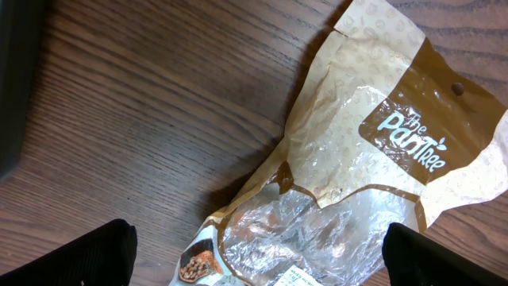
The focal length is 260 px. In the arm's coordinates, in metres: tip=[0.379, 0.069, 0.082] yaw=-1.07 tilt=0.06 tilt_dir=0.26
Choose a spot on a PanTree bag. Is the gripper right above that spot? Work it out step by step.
PanTree bag: pixel (389, 156)
Where the gripper would land: (251, 142)
Offset right in the picture ≈ 0.079 m
Offset up in the picture ≈ 0.005 m, after correcting for the viewing angle (in raw pixels, the point is below the landing spot)
Picture right, in the arm's axes = (cos(yaw), sin(yaw)) = (cos(-1.07), sin(-1.07)) = (0.480, -0.877)
Picture up, in the arm's axes = (-sin(yaw), cos(yaw)) = (0.877, 0.480)
Move = offset right × picture right + offset up × picture up = 0.079 × (0.480, -0.877) + 0.005 × (0.877, 0.480) = (0.042, -0.067) m
Goal = tip + move = (0.379, 0.069) + (0.042, -0.067) = (0.421, 0.002) m
Length of the move = √(0.042² + (-0.067)²) = 0.079 m
Lined up (within 0.02 m)? 0.079 ≥ 0.02, so no
